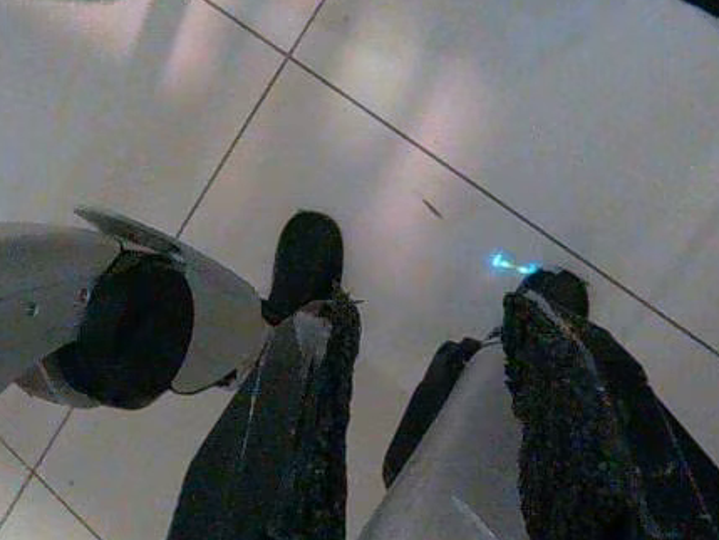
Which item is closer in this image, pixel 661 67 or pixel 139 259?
pixel 139 259

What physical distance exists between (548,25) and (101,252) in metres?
0.482

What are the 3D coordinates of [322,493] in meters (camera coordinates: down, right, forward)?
(0.025, -0.004, 0.078)

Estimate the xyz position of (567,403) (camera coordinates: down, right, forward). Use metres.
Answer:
(0.017, 0.027, 0.088)

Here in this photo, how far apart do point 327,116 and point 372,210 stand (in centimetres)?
10.9

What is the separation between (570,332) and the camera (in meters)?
0.094

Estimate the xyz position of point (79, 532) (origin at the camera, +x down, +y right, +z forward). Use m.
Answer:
(0.306, -0.327, 0.811)

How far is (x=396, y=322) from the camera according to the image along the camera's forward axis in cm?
67.6

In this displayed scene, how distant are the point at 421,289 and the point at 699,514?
600 mm

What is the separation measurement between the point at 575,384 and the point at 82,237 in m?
0.290

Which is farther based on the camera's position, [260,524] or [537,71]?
[537,71]

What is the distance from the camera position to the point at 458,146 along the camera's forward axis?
2.153 feet

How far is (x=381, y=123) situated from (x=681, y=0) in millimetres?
299

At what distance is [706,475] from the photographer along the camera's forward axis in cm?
7.3

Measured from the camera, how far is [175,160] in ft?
2.428

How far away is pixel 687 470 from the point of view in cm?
7.3

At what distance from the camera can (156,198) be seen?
74.6 centimetres

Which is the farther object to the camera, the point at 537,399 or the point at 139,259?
the point at 139,259

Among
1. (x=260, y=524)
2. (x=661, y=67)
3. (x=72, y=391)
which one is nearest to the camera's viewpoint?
(x=260, y=524)

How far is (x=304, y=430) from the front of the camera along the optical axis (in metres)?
0.080

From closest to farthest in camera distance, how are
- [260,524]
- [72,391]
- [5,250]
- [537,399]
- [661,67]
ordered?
[260,524]
[537,399]
[5,250]
[72,391]
[661,67]

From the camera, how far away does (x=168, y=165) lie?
0.743 meters

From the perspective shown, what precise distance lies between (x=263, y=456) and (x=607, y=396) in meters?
0.041
